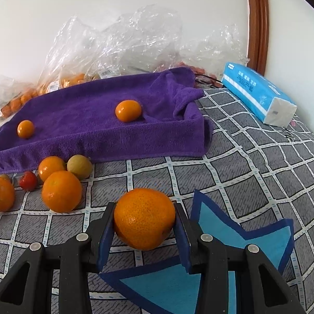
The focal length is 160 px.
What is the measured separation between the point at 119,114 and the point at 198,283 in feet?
0.69

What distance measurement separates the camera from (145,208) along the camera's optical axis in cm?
9.1

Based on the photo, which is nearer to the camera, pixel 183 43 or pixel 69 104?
pixel 69 104

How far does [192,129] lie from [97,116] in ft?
0.51

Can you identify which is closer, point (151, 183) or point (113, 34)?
point (151, 183)

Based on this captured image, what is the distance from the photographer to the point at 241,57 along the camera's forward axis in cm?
34.0

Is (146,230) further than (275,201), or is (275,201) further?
(275,201)

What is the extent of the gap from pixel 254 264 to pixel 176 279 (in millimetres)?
58

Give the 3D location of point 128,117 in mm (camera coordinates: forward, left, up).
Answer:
(213, 39, 54)

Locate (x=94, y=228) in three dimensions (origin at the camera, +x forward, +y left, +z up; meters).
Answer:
(0.078, 0.034, -0.040)

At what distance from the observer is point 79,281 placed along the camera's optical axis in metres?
0.04

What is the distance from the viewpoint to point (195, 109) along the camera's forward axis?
18.6 centimetres

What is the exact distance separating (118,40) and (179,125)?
0.963 ft

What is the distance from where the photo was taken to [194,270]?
0.06m

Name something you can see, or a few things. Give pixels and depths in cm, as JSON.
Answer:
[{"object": "yellow-green fruit", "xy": [79, 167], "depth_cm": 14.5}, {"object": "large round orange", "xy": [144, 218], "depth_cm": 8.7}, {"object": "blue tissue pack", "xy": [256, 93], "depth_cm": 22.2}]

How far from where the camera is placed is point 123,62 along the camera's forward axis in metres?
0.32

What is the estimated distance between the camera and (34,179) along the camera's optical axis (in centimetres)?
14.0

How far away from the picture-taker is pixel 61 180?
0.12 meters
